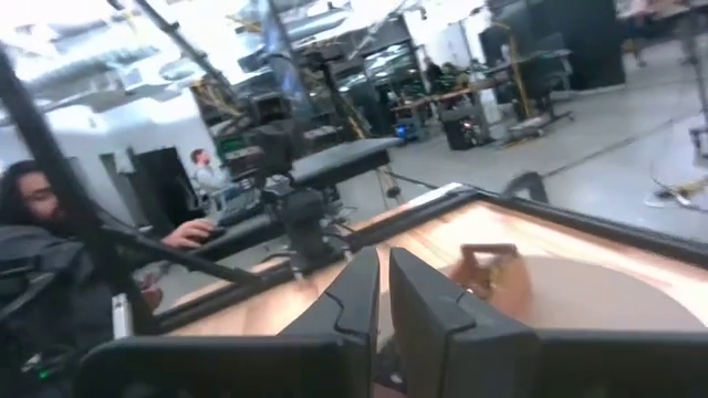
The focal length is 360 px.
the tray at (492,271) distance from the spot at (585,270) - 13 centimetres.
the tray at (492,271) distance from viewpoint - 40 centimetres.
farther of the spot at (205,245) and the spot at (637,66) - The spot at (637,66).
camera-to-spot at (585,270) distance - 43 centimetres.
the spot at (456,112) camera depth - 515 centimetres.
